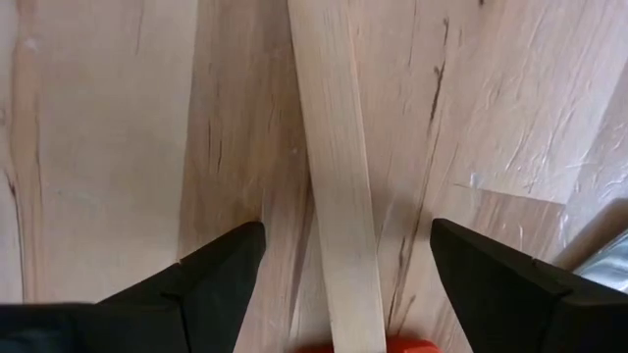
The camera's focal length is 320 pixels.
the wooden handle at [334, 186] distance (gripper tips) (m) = 0.02
